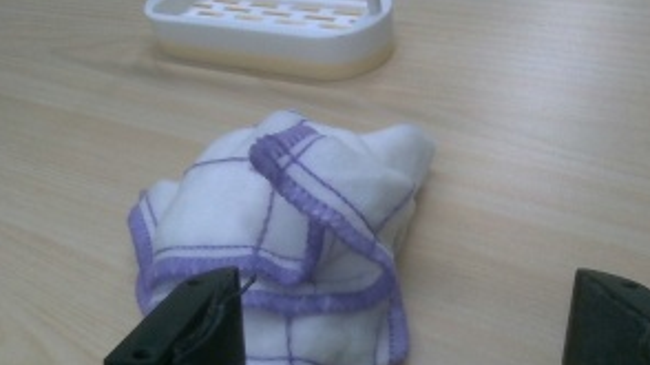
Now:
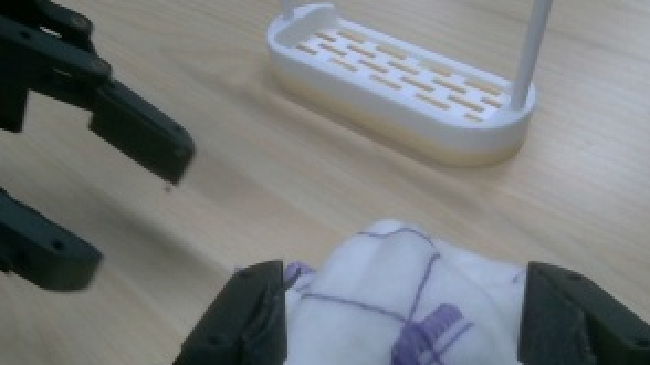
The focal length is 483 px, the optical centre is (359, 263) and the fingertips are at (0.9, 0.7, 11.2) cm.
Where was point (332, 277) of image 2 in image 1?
[212, 150]
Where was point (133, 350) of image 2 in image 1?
[54, 281]
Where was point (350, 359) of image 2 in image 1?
[233, 199]
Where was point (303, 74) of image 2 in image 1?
[184, 33]
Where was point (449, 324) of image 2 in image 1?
[304, 136]
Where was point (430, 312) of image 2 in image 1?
[285, 129]
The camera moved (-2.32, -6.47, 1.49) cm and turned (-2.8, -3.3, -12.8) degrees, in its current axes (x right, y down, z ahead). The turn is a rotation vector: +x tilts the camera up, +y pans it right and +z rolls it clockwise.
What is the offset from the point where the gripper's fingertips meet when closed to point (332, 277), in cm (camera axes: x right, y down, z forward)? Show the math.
Same point in image 1: (212, 150)
Lens distortion: small
Without the rotation = (212, 150) rotated by (2.8, 3.3, 12.8) degrees = (271, 100)
Shift in y = 100 - 277 = -177 px
Pixels from centre = 100 - 263 = -163 px
Depth = (focal length * move down - pixels from centre * move ahead) / shift = (483 * (-6.47) - (-163) * 1.49) / (-177) = (-3125.01 - (-242.87)) / (-177) = -2882.14 / (-177) = 16.3 cm
Right of the camera = (x - centre x) * depth / focal length = (332 - 359) * 16.3 / 483 = -0.9 cm
Down from the camera = (y - centre y) * depth / focal length = (277 - 263) * 16.3 / 483 = 0.5 cm
From the fingertips = (right, down, depth) - fingertips = (-0.9, 0.5, 16.3) - (0.9, 0.7, 11.2) = (-1.8, -0.2, 5.1) cm
Between the fingers? no
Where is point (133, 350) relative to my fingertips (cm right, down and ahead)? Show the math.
Same point in image 1: (54, 281)
Lens distortion: small
Without the rotation = (54, 281) rotated by (2.8, 3.3, 12.8) degrees = (97, 194)
Shift in y = 194 - 350 = -156 px
Pixels from centre = 194 - 263 = -69 px
Depth = (focal length * move down - pixels from centre * move ahead) / shift = (483 * (-6.47) - (-69) * 1.49) / (-156) = (-3125.01 - (-102.81)) / (-156) = -3022.2 / (-156) = 19.4 cm
Right of the camera = (x - centre x) * depth / focal length = (133 - 359) * 19.4 / 483 = -9.1 cm
Down from the camera = (y - centre y) * depth / focal length = (350 - 263) * 19.4 / 483 = 3.5 cm
From the fingertips = (right, down, depth) - fingertips = (-9.1, 3.5, 19.4) - (0.9, 0.7, 11.2) = (-10.0, 2.8, 8.2) cm
Between the fingers? no
